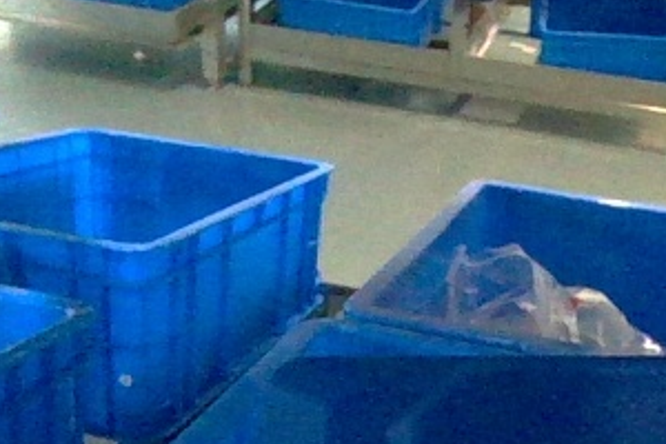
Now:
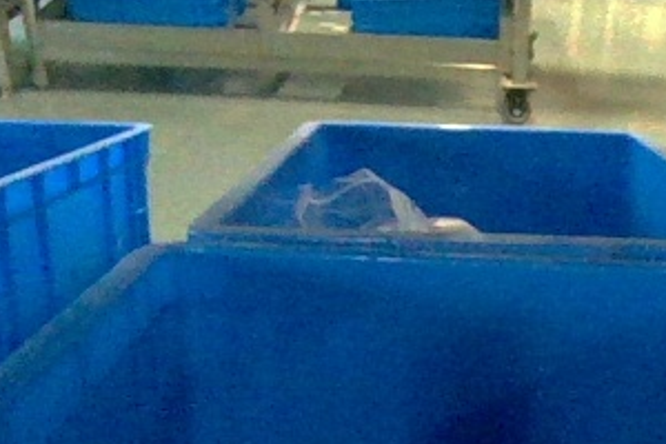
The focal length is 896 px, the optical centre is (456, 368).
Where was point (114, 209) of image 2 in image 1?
[289, 245]
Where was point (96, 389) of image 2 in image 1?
out of view
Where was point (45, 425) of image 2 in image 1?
out of view
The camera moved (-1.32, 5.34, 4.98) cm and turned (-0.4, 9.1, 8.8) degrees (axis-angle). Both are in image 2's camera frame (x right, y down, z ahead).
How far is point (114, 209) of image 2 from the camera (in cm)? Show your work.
Same point in image 1: (289, 245)
Lens distortion: small
Without the rotation = (289, 245) rotated by (0.4, -9.1, -8.8) degrees = (118, 272)
Shift in y = 272 - 209 = 63 px
Pixels from centre = 272 - 368 = -96 px
Depth = (focal length · move down - pixels from centre · move ahead) / shift = (896 · 5.34 - (-96) · 4.98) / 63 = (4784.64 - (-478.08)) / 63 = 5262.72 / 63 = 83.5 cm
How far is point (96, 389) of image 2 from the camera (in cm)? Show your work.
Same point in image 1: out of view, so can't triangulate
Depth ≈ 36.9 cm
